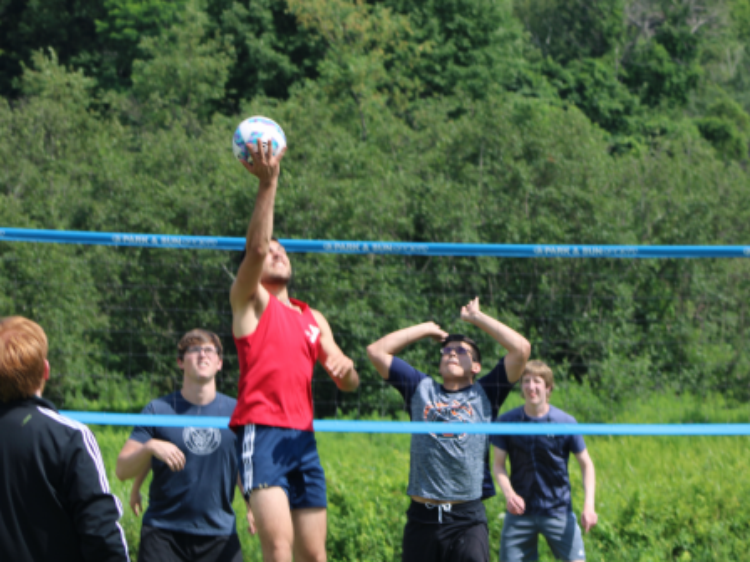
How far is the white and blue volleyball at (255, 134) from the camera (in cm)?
790.4
